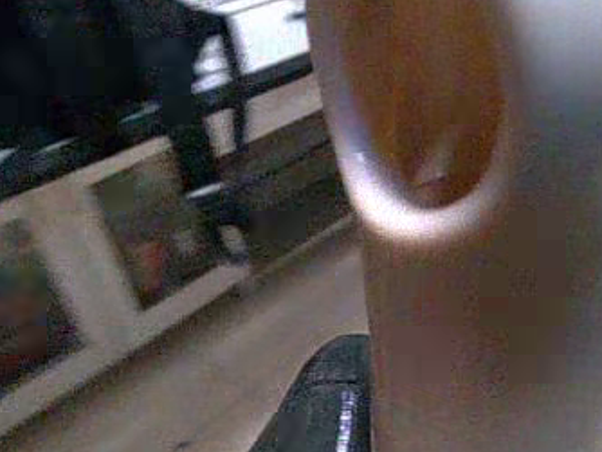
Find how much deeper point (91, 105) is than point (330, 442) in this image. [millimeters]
Around 529 mm
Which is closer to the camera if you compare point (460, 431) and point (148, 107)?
Point (460, 431)
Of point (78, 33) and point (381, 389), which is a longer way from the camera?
Point (78, 33)
